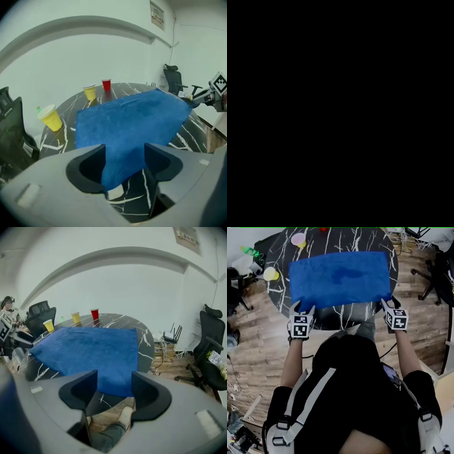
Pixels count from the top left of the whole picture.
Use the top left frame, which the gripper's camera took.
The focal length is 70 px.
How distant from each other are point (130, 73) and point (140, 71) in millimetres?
231

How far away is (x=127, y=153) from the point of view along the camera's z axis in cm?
14.4

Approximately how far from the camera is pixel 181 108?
0.240 meters

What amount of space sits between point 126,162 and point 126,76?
113.2cm

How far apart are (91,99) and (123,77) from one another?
2.678 ft

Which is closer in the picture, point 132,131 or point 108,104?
point 132,131

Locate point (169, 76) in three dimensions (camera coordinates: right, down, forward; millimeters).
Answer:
(1103, -755, 967)

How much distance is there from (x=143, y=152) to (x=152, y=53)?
1527 mm

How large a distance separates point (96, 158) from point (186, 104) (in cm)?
48.4

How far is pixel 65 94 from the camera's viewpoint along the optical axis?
0.763 metres

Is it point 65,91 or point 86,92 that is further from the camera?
point 65,91

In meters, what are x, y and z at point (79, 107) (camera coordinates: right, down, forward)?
(-0.178, -0.033, 0.339)

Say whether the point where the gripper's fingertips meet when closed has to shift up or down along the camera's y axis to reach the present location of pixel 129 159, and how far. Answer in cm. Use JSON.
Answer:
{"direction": "down", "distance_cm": 5.5}

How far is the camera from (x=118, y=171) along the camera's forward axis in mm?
116

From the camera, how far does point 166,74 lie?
3.194ft

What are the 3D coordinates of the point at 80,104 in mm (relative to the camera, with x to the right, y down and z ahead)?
(-187, -49, 360)

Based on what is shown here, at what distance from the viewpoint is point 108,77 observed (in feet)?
2.912

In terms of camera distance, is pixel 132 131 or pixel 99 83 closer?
pixel 132 131

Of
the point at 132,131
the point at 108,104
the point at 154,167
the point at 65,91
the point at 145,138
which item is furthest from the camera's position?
the point at 65,91

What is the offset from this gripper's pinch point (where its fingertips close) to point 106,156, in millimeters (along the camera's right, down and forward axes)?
(-44, 50, 36)

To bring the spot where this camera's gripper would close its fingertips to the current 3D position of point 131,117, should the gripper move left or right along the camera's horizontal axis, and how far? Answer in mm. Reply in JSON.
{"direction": "right", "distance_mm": 41}

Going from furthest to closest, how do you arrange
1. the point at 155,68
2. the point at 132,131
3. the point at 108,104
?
the point at 155,68, the point at 108,104, the point at 132,131

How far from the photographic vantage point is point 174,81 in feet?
3.139

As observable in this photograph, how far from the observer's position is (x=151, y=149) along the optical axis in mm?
65

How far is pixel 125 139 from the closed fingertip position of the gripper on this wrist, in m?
0.067

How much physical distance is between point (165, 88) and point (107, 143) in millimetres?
1887

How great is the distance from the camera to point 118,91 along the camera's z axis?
0.452m
